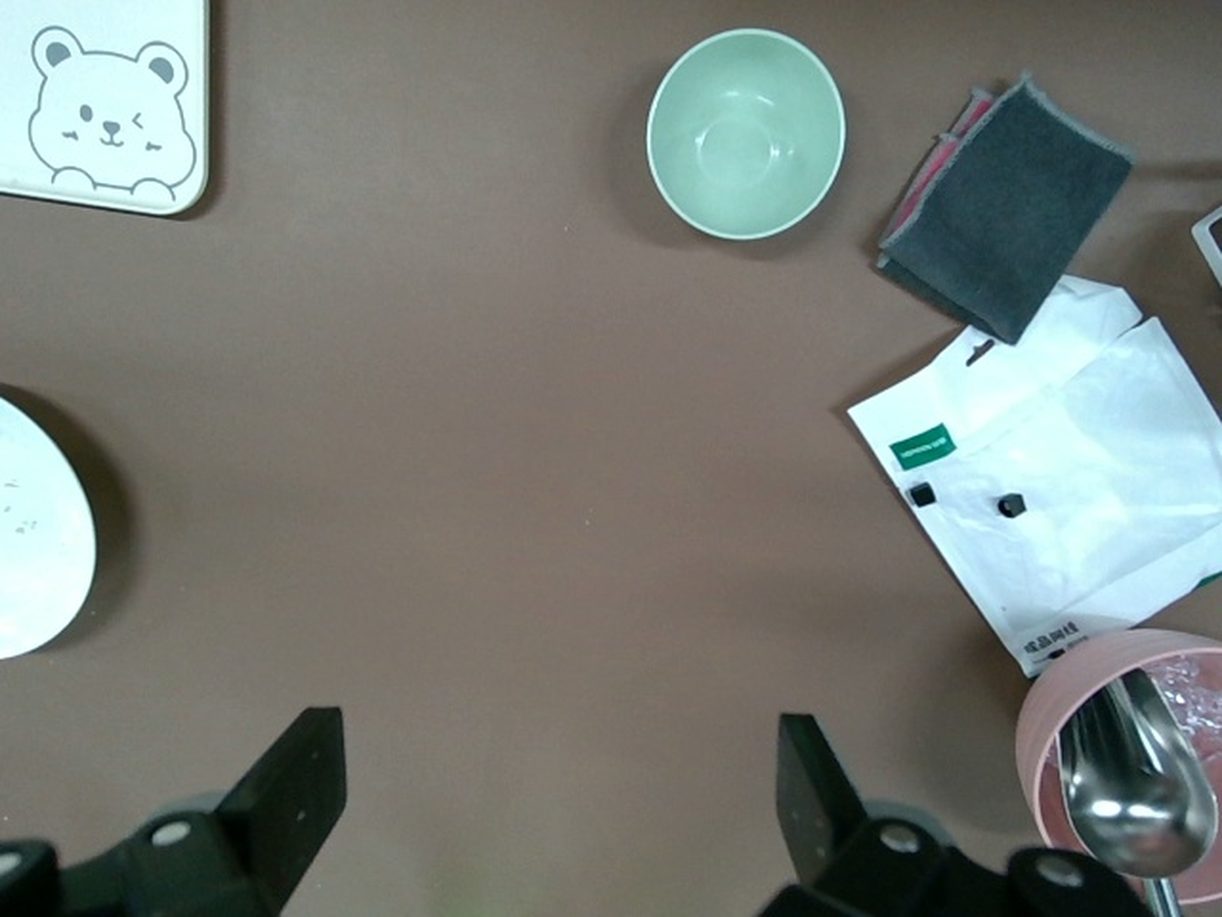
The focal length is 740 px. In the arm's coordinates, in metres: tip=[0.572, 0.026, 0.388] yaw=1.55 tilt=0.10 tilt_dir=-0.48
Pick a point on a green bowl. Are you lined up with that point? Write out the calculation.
Green bowl: at (745, 138)
Where the gripper would land: (618, 434)
Error right in the image ≈ 0.086 m
Error up in the image ≈ 0.201 m
Image right, in the arm's axes = (cos(yaw), sin(yaw)) = (cos(1.55), sin(1.55)) = (0.021, 1.000)
Image up, in the arm's axes = (-sin(yaw), cos(yaw)) = (-1.000, 0.021)
Move = error right * image right + error up * image up = 0.086 * (0.021, 1.000) + 0.201 * (-1.000, 0.021) = (-0.199, 0.090) m
New position = tip + move = (0.572, 0.026) + (-0.199, 0.090) = (0.373, 0.116) m
Distance to move = sqrt((-0.199)^2 + 0.090^2) = 0.218 m
Lined up (within 0.02 m)? 0.218 >= 0.02, so no
